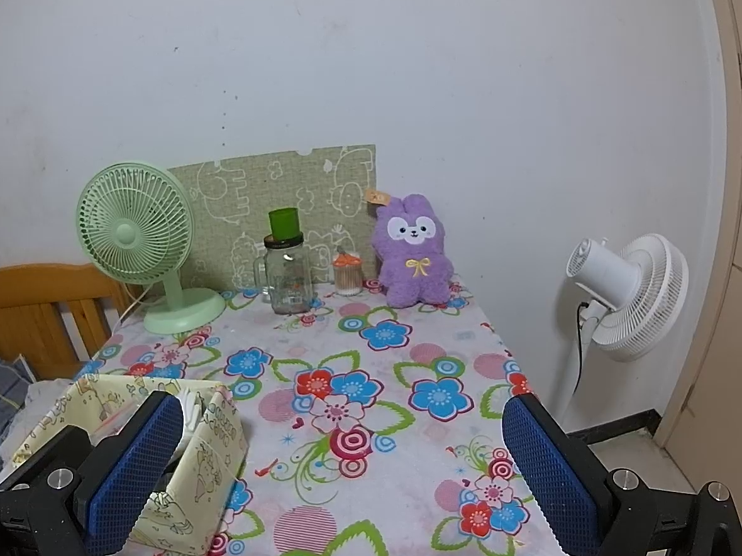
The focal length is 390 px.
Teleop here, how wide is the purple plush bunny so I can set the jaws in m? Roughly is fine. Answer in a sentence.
The breadth of the purple plush bunny is about 0.12 meters.
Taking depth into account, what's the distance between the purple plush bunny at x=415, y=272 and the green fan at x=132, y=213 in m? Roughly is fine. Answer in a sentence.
Going straight from the purple plush bunny at x=415, y=272 to the green fan at x=132, y=213 covers 0.49 meters.
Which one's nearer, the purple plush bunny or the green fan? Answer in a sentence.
Weighing the purple plush bunny against the green fan for camera distance, the nearer is the green fan.
